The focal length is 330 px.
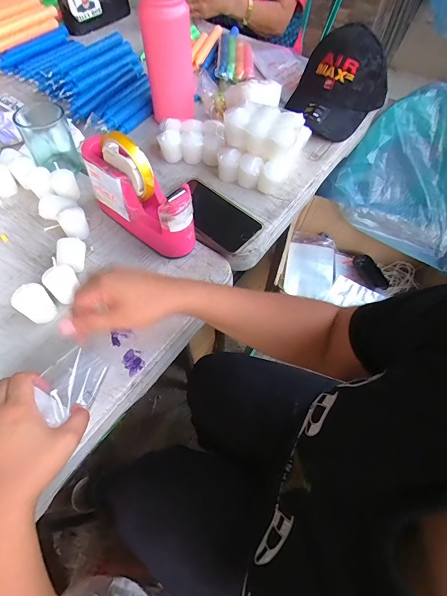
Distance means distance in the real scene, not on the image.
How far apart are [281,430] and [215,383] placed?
137 mm

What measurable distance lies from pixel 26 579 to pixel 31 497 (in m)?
0.05

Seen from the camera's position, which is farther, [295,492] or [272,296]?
[272,296]

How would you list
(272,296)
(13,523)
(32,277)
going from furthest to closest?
(32,277), (272,296), (13,523)

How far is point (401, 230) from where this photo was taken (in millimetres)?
747

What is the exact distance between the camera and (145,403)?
3.486 feet

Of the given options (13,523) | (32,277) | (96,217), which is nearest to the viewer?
(13,523)

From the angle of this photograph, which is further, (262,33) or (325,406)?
(262,33)

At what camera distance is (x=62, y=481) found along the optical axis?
0.36m

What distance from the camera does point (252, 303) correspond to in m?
0.36

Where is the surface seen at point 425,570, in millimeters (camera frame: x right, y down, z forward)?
(100, 135, 162)

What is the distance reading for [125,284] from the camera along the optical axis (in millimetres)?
328

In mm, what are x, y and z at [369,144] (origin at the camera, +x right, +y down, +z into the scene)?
(315, -330, 703)

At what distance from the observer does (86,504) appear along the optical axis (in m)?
0.85

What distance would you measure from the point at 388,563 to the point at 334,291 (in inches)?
26.17

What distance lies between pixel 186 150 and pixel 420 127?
0.50m

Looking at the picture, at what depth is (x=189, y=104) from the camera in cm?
60.5

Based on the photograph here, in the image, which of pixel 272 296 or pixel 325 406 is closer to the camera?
pixel 325 406

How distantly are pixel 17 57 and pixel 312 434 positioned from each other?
0.91 m

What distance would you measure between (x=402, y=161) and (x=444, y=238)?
198mm

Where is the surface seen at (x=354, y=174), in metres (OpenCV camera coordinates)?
(0.294, -0.278, 0.738)

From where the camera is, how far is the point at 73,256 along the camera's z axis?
0.45 meters

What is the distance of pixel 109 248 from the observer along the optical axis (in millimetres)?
494
